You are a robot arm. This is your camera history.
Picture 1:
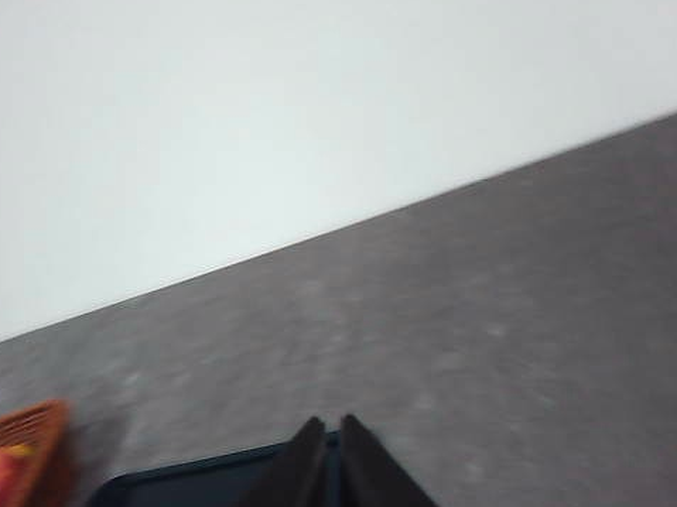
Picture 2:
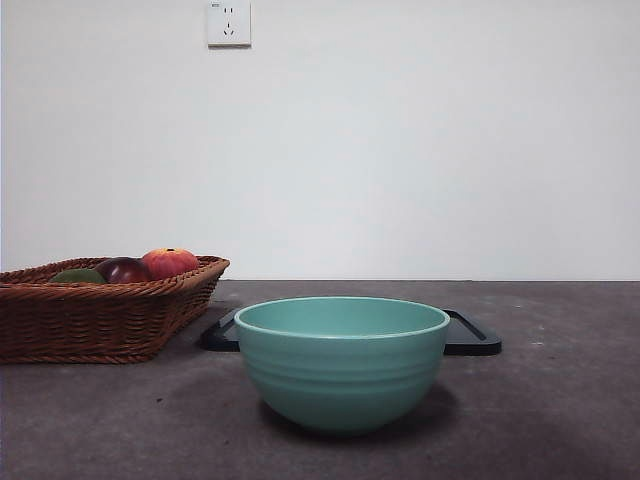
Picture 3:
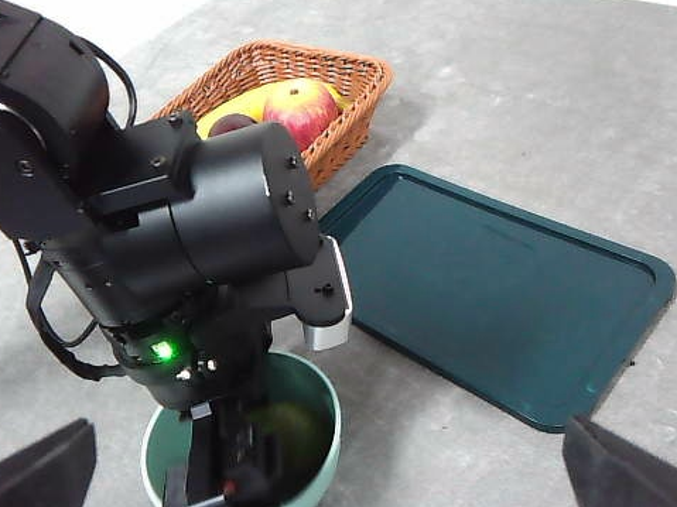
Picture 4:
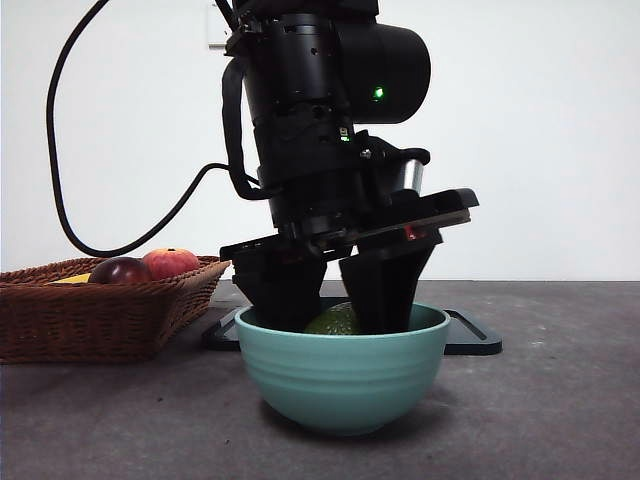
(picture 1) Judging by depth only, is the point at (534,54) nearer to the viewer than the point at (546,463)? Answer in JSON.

{"answer": false}

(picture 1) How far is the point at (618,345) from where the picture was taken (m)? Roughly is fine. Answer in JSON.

{"answer_m": 0.45}

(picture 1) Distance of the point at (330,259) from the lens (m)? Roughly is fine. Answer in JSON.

{"answer_m": 0.75}

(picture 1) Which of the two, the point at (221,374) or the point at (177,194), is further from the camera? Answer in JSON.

{"answer": "point at (177,194)"}

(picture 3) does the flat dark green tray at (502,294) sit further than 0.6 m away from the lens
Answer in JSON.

{"answer": false}

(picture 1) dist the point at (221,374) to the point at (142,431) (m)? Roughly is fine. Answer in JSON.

{"answer_m": 0.09}

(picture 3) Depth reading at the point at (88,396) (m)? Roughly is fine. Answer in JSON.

{"answer_m": 0.48}

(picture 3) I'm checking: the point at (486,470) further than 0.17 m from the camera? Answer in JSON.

{"answer": true}

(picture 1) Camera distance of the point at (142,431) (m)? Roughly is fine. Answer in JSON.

{"answer_m": 0.61}

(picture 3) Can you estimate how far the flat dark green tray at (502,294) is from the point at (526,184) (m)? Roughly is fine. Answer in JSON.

{"answer_m": 0.13}

